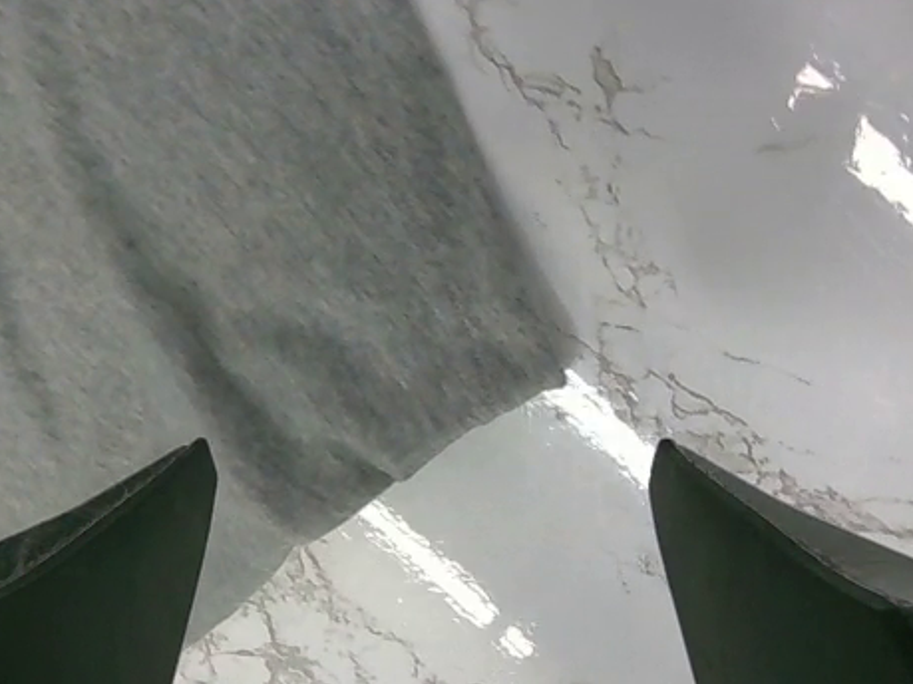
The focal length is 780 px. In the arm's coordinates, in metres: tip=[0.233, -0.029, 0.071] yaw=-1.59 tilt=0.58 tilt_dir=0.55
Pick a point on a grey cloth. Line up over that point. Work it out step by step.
Grey cloth: at (150, 185)
Where the gripper would land: (512, 349)
Offset right in the image ≈ -0.106 m
Offset up in the image ≈ 0.038 m
Image right, in the arm's axes = (cos(yaw), sin(yaw)) = (cos(-1.59), sin(-1.59)) = (-0.019, -1.000)
Image up, in the arm's axes = (-sin(yaw), cos(yaw)) = (1.000, -0.019)
Move = offset right × image right + offset up × image up = -0.106 × (-0.019, -1.000) + 0.038 × (1.000, -0.019) = (0.040, 0.105) m
Target = tip + move = (0.233, -0.029) + (0.040, 0.105) = (0.273, 0.076) m
Distance to move = √(0.040² + 0.105²) = 0.112 m
Lined up before moving (within 0.02 m)? 0.112 ≥ 0.02, so no
